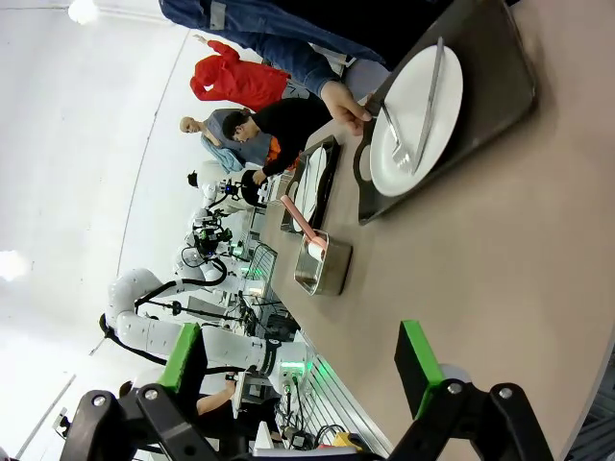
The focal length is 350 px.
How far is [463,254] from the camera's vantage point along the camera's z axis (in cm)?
37.3

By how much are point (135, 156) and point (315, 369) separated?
14.025ft

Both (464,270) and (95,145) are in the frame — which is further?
(95,145)

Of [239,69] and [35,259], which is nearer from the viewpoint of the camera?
[239,69]

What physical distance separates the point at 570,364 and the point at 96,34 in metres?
5.60

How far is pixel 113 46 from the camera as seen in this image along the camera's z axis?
3815 millimetres

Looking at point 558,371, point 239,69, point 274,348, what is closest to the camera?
point 558,371

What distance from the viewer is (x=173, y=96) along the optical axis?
426.3 centimetres

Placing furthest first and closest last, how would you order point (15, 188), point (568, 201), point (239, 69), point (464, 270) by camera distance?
point (15, 188), point (239, 69), point (464, 270), point (568, 201)

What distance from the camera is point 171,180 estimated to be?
447.8 cm

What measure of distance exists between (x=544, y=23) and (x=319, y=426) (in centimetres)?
105.6

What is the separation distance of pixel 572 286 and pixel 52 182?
5.32 m

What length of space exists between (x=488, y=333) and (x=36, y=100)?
219.39 inches

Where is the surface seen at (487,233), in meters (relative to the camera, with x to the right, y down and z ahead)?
(0.194, -0.004, 0.344)

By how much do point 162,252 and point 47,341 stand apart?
2.50 meters

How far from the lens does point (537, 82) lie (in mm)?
296

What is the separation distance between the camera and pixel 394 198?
0.52 metres

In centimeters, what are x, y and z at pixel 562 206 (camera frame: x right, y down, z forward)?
(22.8, -2.7, 25.4)

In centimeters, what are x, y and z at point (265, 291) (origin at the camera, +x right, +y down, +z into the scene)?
(-27.4, 34.5, 218.3)

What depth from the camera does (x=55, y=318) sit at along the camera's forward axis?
4153 mm

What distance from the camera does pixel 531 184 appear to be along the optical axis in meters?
0.29

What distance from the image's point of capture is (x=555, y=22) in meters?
0.27

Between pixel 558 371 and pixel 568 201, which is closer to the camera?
pixel 558 371
